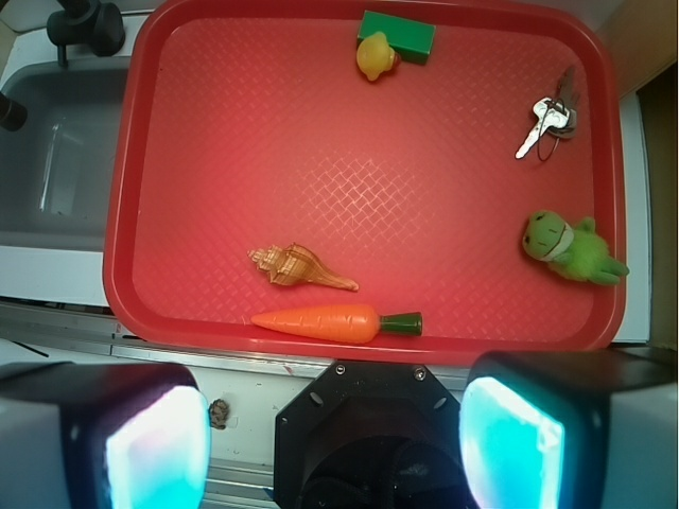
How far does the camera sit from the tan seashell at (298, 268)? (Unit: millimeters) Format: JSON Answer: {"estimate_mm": 263}
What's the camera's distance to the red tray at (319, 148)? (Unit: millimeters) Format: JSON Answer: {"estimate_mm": 287}
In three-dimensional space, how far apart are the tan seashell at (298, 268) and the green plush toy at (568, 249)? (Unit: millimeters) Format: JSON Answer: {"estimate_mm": 200}
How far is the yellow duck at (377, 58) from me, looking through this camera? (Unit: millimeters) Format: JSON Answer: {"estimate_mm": 269}
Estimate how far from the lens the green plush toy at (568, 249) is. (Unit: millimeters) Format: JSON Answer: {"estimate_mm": 249}
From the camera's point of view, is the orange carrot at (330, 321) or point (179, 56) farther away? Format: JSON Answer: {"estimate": "point (179, 56)"}
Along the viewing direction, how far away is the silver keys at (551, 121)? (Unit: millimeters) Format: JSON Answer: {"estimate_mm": 274}
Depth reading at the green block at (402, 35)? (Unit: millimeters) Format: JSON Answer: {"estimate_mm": 278}
